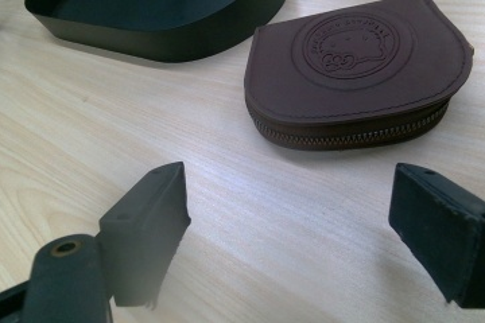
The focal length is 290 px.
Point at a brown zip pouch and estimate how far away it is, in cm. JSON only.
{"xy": [359, 70], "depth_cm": 14.1}
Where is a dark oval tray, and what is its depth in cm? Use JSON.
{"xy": [169, 30], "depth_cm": 19.9}
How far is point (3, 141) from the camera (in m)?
0.233
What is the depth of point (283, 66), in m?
0.155
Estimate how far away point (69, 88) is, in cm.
24.7
